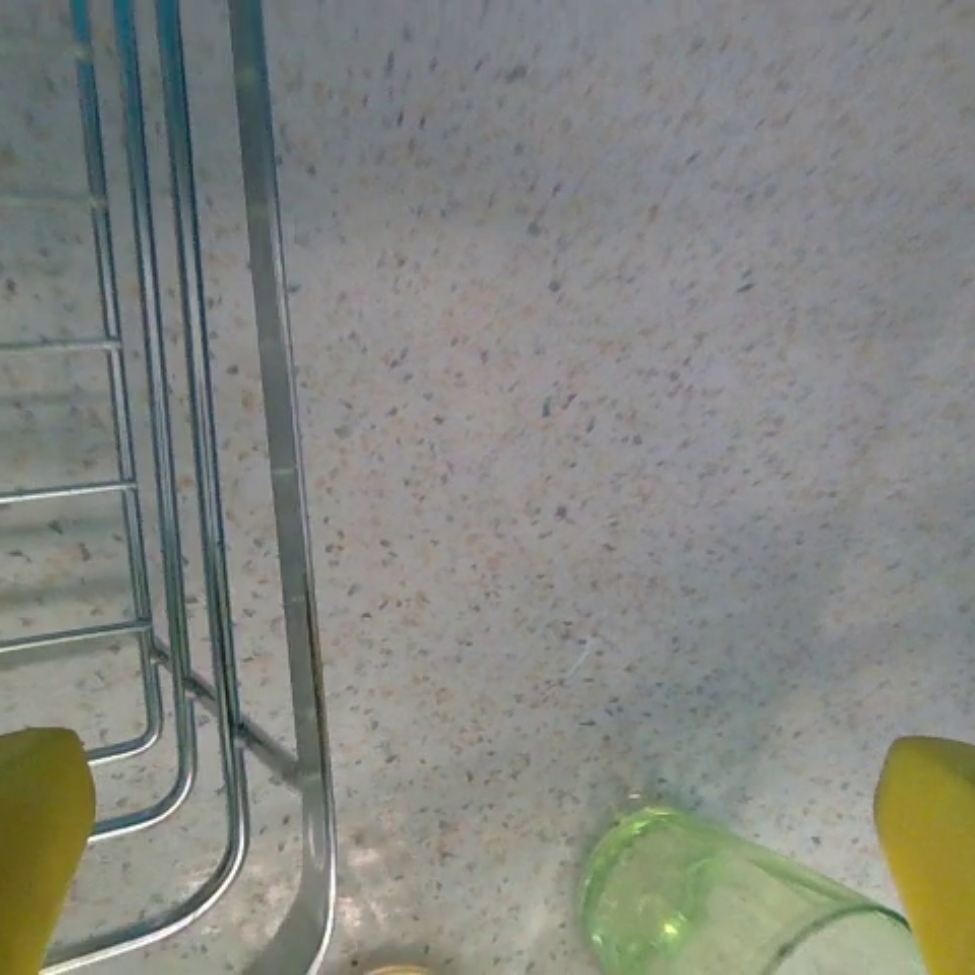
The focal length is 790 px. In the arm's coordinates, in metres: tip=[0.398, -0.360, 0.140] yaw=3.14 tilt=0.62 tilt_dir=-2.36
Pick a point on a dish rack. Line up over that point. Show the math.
Dish rack: pixel (96, 41)
Spot straight below the gripper: (266, 595)
Offset right in the image ≈ -0.038 m
Offset up in the image ≈ 0.134 m
Image right, in the arm's axes = (cos(yaw), sin(yaw)) = (cos(3.14), sin(3.14)) = (-1.000, 0.002)
Image up, in the arm's axes = (-sin(yaw), cos(yaw)) = (-0.002, -1.000)
Move = offset right × image right + offset up × image up = -0.038 × (-1.000, 0.002) + 0.134 × (-0.002, -1.000) = (0.038, -0.134) m
Goal = tip + move = (0.398, -0.360) + (0.038, -0.134) = (0.436, -0.494) m
Length of the move = √(0.038² + (-0.134)²) = 0.139 m
Lined up before the move (within 0.02 m)? 0.139 ≥ 0.02, so no
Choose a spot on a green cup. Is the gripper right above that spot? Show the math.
Green cup: pixel (683, 898)
Spot straight below the gripper: (266, 595)
Offset right in the image ≈ 0.105 m
Offset up in the image ≈ -0.087 m
Image right, in the arm's axes = (cos(yaw), sin(yaw)) = (cos(3.14), sin(3.14)) = (-1.000, 0.002)
Image up, in the arm's axes = (-sin(yaw), cos(yaw)) = (-0.002, -1.000)
Move = offset right × image right + offset up × image up = 0.105 × (-1.000, 0.002) + (-0.087) × (-0.002, -1.000) = (-0.105, 0.087) m
Goal = tip + move = (0.398, -0.360) + (-0.105, 0.087) = (0.293, -0.273) m
Length of the move = √((-0.105)² + 0.087²) = 0.136 m
Lined up (within 0.02 m)? 0.136 ≥ 0.02, so no
